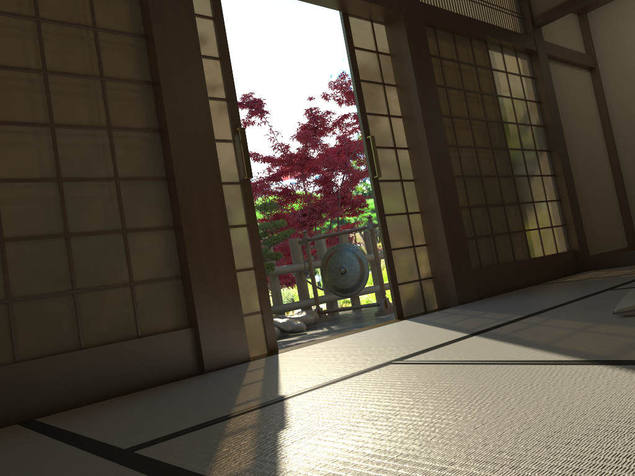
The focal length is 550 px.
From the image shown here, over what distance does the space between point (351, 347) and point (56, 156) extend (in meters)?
1.60

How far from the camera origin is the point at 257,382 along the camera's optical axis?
207 centimetres

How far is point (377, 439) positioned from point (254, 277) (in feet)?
6.84

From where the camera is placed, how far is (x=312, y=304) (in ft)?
21.4

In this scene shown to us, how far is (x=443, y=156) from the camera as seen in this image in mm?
4138

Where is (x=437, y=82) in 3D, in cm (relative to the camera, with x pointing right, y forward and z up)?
(97, 442, 125)

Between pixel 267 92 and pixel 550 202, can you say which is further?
pixel 267 92

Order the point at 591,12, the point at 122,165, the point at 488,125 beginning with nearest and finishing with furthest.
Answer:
the point at 122,165 → the point at 488,125 → the point at 591,12

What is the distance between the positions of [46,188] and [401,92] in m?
2.71

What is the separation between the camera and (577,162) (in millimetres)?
5757

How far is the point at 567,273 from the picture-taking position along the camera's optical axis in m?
5.15

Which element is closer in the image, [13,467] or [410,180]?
[13,467]

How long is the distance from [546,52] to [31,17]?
483 centimetres

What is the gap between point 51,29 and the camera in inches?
99.5

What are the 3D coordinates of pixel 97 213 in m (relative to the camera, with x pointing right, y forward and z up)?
(-1.01, 2.52, 0.11)

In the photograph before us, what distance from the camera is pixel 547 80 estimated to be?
548 cm

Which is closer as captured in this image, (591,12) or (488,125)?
(488,125)

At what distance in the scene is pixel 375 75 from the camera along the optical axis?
4.11m

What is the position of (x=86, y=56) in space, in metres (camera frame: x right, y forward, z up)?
(-1.10, 2.61, 0.86)

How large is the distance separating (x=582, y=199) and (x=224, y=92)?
13.6 feet

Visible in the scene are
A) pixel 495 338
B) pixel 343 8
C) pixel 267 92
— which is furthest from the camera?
pixel 267 92

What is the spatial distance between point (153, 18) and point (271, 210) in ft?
9.20

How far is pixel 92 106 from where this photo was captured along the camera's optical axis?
2.59 metres
